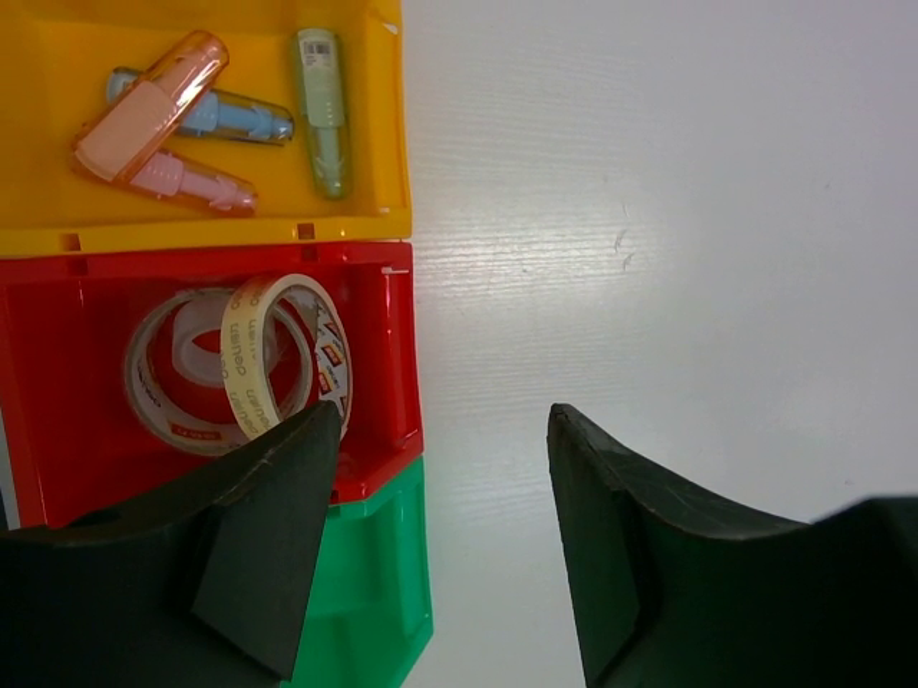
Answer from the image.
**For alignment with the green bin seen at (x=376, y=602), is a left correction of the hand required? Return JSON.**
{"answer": true}

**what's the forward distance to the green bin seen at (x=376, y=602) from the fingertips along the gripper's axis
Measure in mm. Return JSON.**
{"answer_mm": 19}

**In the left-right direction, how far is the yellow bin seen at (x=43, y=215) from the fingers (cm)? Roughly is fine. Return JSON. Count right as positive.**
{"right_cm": -19}

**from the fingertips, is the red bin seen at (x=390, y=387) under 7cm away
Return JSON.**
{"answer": false}

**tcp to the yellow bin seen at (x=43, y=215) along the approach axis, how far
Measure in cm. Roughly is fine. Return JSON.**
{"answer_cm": 13}

